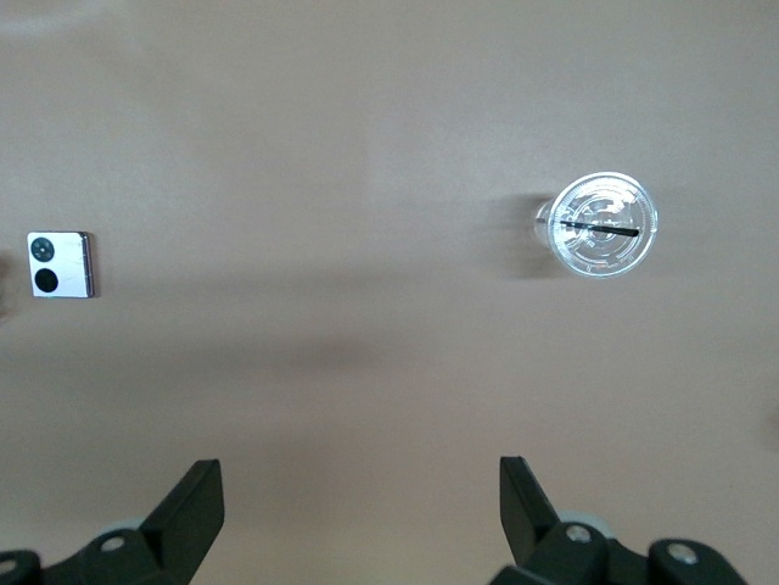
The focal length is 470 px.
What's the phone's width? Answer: ~8.1 centimeters
